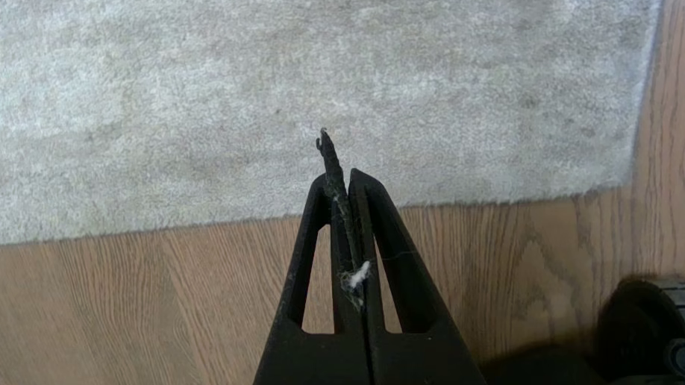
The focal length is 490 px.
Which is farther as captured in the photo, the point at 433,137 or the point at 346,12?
the point at 433,137

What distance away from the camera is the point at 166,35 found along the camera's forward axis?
1.414ft

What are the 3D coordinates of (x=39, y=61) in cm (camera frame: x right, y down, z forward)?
(-28.3, -12.3, 43.6)

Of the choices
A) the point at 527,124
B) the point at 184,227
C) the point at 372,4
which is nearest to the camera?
the point at 372,4

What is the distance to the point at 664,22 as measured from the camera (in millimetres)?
451

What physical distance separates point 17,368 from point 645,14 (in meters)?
0.787

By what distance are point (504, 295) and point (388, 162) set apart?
216 mm

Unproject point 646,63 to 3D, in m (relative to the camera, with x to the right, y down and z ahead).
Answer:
(0.269, -0.114, 0.454)

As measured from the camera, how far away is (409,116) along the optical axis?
0.462m

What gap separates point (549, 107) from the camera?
0.455 m

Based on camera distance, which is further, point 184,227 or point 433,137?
point 184,227

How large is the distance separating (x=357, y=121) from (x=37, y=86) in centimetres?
30.8

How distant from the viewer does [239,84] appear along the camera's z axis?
1.473ft

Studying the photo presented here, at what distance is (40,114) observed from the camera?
1.495 ft

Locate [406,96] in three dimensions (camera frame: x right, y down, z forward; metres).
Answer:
(0.058, -0.088, 0.455)

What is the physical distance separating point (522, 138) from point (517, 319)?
0.740ft

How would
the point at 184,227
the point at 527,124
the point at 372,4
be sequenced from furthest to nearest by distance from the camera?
the point at 184,227 → the point at 527,124 → the point at 372,4

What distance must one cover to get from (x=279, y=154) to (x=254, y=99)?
57 millimetres

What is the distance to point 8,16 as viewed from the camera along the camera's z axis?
1.380 feet

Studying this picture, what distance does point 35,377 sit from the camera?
0.593 metres

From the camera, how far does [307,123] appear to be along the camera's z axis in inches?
18.28

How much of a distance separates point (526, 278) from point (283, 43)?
1.183 ft
